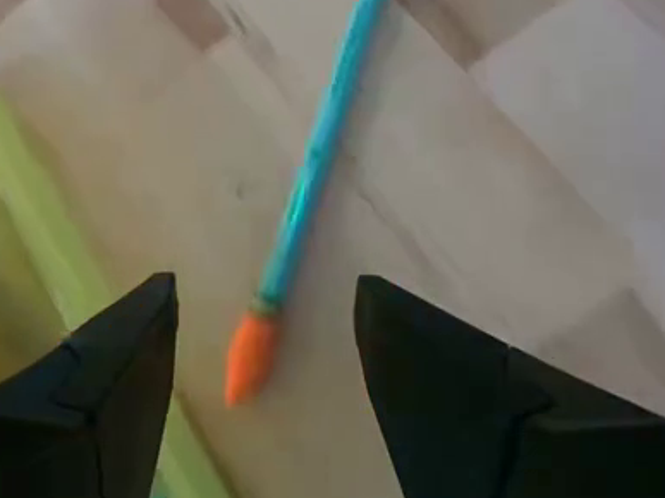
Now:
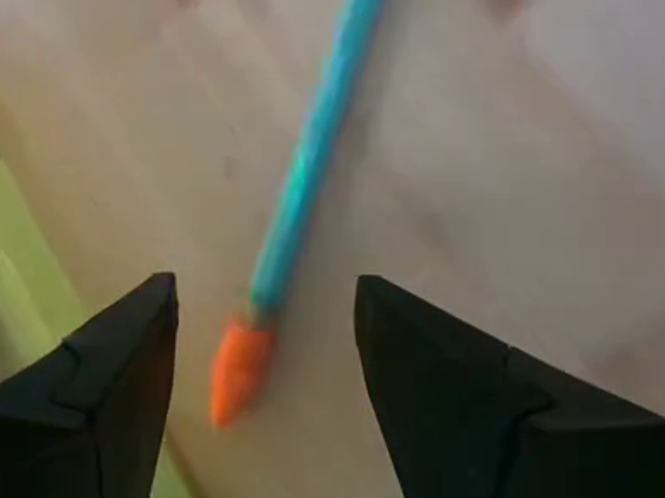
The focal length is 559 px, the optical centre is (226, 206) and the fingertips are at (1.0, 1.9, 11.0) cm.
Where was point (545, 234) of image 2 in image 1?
[502, 245]
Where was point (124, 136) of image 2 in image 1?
[150, 161]
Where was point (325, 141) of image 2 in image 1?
[321, 164]
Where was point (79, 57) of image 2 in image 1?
[112, 94]
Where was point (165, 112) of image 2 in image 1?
[185, 141]
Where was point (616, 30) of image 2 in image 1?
[558, 81]
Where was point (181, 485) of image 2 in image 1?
[206, 460]
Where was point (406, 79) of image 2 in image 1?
[388, 115]
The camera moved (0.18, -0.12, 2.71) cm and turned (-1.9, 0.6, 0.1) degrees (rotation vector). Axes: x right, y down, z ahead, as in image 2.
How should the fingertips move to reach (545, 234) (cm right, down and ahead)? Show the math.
In image 1: (502, 245)
Lens distortion: small
Corrected for the turn = (502, 245) rotated by (1.9, -0.6, -0.1) degrees = (494, 226)
Parallax in x = 494 − 545 = -51 px
Pixels from centre = 494 − 226 = 268 px
Depth = (focal length × move right − pixels from centre × move ahead) ÷ parallax = (559 × 0.18 − 268 × 2.71) ÷ (-51) = (100.62 − 726.28) ÷ (-51) = -625.66 ÷ (-51) = 12.3 cm
Right of the camera = (x − centre x) × depth ÷ focal length = (545 − 226) × 12.3 ÷ 559 = 7.0 cm
Down from the camera = (y − centre y) × depth ÷ focal length = (234 − 206) × 12.3 ÷ 559 = 0.6 cm
From the fingertips = (right, down, depth) − fingertips = (7.0, 0.6, 12.3) − (1.0, 1.9, 11.0) = (6.0, -1.3, 1.3) cm
Between the fingers? no
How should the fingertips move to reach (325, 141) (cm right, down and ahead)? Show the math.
In image 1: (321, 164)
Lens distortion: small
Corrected for the turn = (321, 164) rotated by (1.9, -0.6, -0.1) degrees = (315, 145)
Parallax in x = 315 − 325 = -10 px
Pixels from centre = 315 − 226 = 89 px
Depth = (focal length × move right − pixels from centre × move ahead) ÷ parallax = (559 × 0.18 − 89 × 2.71) ÷ (-10) = (100.62 − 241.19) ÷ (-10) = -140.57 ÷ (-10) = 14.1 cm
Right of the camera = (x − centre x) × depth ÷ focal length = (325 − 226) × 14.1 ÷ 559 = 2.5 cm
Down from the camera = (y − centre y) × depth ÷ focal length = (141 − 206) × 14.1 ÷ 559 = -1.6 cm
From the fingertips = (right, down, depth) − fingertips = (2.5, -1.6, 14.1) − (1.0, 1.9, 11.0) = (1.5, -3.5, 3.1) cm
Between the fingers? no
